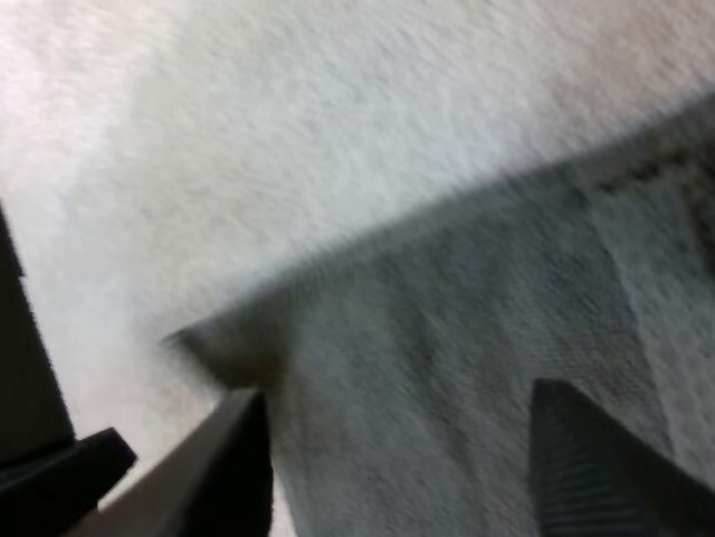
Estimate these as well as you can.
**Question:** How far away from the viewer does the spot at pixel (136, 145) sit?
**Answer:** 16.2 in.

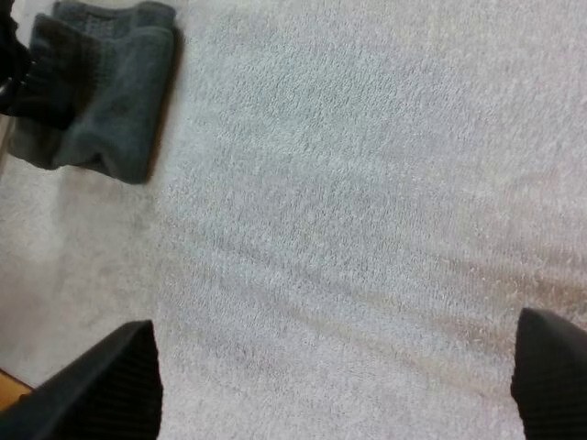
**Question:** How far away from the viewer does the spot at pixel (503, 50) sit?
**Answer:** 15.4 in.

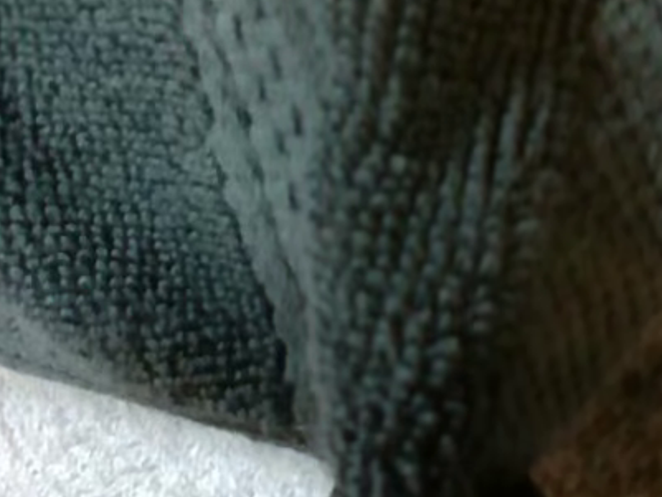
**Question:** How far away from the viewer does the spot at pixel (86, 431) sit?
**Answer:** 6.4 in.

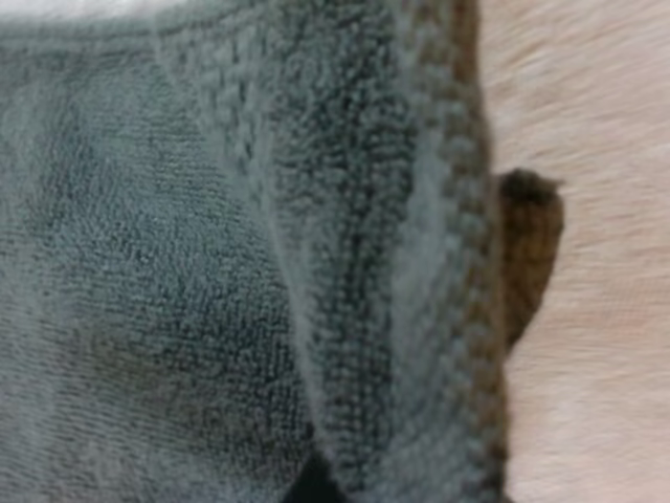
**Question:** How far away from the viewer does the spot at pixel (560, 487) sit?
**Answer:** 9.2 in.

